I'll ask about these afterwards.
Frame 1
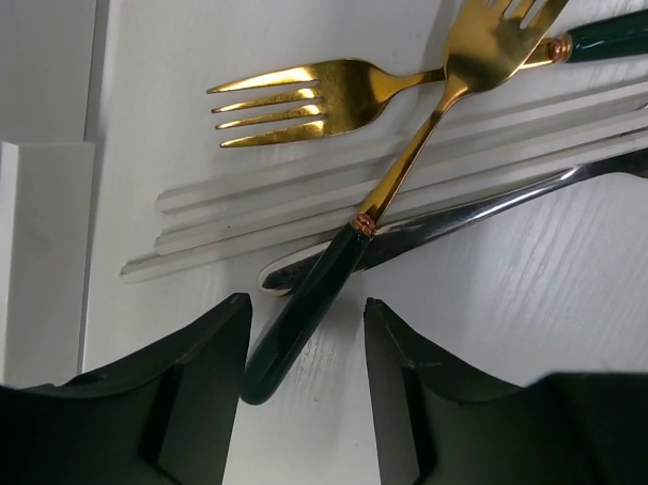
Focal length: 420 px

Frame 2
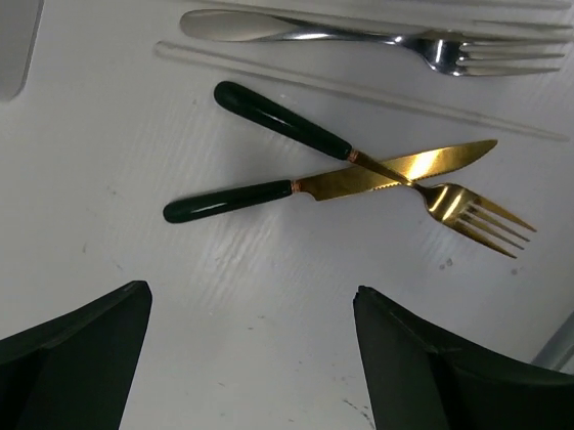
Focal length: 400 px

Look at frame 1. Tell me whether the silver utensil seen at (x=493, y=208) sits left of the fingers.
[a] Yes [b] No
[b] No
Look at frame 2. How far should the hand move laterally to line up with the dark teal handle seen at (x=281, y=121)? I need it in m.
0.014 m right
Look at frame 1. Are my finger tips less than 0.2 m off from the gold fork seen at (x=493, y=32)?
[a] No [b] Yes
[b] Yes
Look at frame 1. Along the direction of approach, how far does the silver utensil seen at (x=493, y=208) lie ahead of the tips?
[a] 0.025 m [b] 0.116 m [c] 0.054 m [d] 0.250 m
[a] 0.025 m
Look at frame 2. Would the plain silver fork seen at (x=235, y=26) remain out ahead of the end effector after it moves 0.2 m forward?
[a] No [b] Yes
[a] No
